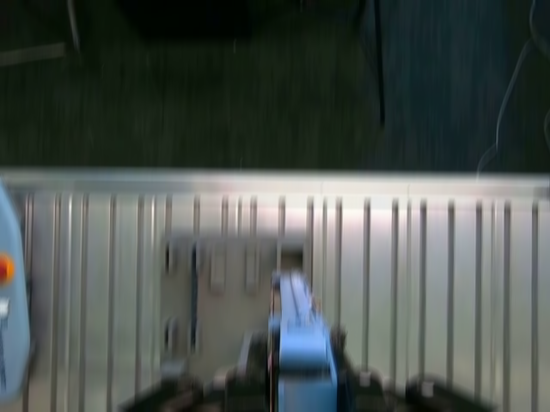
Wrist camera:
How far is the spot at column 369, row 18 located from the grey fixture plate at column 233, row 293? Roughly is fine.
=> 1.23 meters.
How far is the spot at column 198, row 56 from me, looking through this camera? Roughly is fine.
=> 1.29 meters.
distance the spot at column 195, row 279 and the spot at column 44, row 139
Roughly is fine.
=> 1.21 meters.
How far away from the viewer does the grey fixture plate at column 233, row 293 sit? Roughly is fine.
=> 0.46 meters.
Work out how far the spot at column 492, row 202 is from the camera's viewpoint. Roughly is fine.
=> 0.47 meters.
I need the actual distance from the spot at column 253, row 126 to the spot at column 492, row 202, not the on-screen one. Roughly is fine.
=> 0.95 meters.
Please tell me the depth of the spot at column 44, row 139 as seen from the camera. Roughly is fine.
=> 1.30 meters.
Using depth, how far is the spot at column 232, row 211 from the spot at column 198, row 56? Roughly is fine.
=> 1.03 meters.
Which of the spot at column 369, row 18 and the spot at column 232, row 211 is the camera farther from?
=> The spot at column 369, row 18.
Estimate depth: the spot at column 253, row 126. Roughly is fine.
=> 1.29 meters.
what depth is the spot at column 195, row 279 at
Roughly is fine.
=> 0.45 meters.
